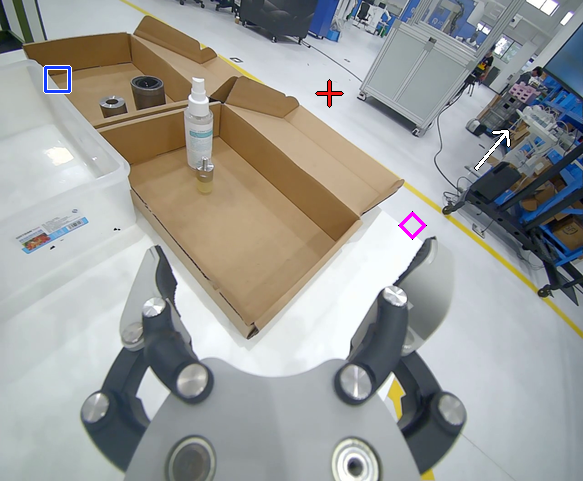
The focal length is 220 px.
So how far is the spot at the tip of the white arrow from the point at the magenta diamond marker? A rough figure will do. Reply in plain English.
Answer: The straight-line distance between the spot at the tip of the white arrow and the point at the magenta diamond marker is 3.80 meters.
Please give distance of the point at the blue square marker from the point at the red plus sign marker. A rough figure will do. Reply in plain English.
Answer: A string stretched from the point at the blue square marker to the point at the red plus sign marker would measure 2.71 meters.
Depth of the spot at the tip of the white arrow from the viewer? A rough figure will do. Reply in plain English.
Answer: Relative to the camera, the spot at the tip of the white arrow sits at a depth of 3.32 meters.
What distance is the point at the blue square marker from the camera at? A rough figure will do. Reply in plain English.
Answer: The photo places the point at the blue square marker at a depth of 0.41 meters.
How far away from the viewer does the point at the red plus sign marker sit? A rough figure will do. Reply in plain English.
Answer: The estimated depth of the point at the red plus sign marker from the camera is 2.53 meters.
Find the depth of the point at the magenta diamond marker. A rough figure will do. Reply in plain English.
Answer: The estimated depth of the point at the magenta diamond marker from the camera is 1.54 meters.
